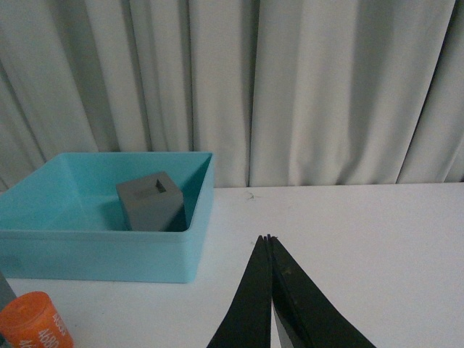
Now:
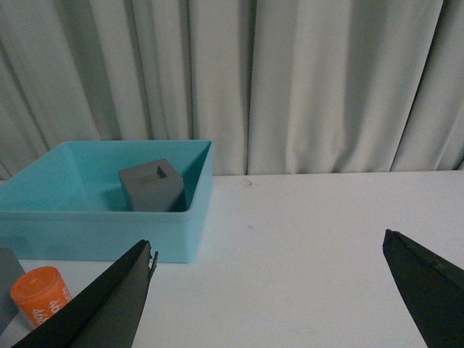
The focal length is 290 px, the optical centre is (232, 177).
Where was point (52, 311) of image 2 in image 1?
[41, 341]
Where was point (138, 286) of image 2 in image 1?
on the gripper
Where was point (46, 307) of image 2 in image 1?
[35, 337]
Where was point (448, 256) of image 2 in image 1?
[461, 276]
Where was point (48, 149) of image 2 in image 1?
[44, 160]
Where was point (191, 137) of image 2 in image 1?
[191, 147]
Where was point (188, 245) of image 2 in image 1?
[187, 265]
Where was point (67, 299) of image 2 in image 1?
[57, 326]
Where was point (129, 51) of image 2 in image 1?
[127, 61]
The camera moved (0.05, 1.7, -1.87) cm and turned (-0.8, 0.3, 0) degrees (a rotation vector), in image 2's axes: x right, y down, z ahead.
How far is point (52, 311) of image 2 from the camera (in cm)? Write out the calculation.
In image 1: (41, 341)
Lens distortion: small
Without the rotation = (41, 341) rotated by (0.8, -0.3, 0) degrees = (40, 336)
Parallax in y = 336 − 311 = 25 px
Pixels from centre = 336 − 177 = 159 px
Depth = (focal length × move down − pixels from centre × move ahead) / parallax = (290 × 1.7 − 159 × (-1.87)) / 25 = (493 − (-297.33)) / 25 = 790.33 / 25 = 31.6 cm
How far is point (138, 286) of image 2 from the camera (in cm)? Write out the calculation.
In image 1: it moves with the camera, so can't triangulate
Estimated depth ≈ 8.8 cm
